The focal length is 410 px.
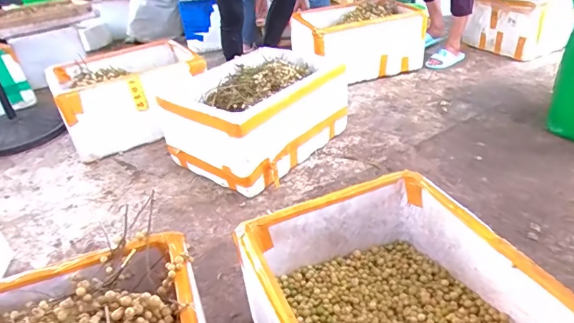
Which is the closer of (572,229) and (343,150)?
(572,229)

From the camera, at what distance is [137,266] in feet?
2.563

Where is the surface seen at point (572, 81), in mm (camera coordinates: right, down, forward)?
(950, -267, 1376)

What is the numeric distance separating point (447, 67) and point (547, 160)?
73.2 centimetres

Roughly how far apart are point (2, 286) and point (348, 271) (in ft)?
2.180

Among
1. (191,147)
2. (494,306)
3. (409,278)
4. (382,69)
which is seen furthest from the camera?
(382,69)

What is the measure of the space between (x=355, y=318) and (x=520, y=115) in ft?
3.963

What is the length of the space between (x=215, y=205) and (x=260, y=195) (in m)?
0.143

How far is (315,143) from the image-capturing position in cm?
147.4

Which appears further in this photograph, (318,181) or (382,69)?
(382,69)

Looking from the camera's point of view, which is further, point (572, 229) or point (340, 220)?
point (572, 229)

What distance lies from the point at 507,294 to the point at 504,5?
1.684 meters

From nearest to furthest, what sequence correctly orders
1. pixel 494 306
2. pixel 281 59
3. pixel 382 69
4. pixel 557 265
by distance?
pixel 494 306 → pixel 557 265 → pixel 281 59 → pixel 382 69

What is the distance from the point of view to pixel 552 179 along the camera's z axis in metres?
1.311

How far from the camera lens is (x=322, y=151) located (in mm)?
1496

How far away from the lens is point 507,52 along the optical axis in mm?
2028

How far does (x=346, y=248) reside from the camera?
961 mm

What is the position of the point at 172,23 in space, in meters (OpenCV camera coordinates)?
(-0.731, -0.881, 2.637)

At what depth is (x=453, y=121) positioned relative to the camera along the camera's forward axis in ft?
5.267

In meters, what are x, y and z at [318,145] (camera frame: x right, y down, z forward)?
(0.114, -0.058, 1.488)

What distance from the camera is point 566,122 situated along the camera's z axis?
1.441 m

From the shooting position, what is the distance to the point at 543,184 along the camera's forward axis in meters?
1.288

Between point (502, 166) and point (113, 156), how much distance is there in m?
1.392
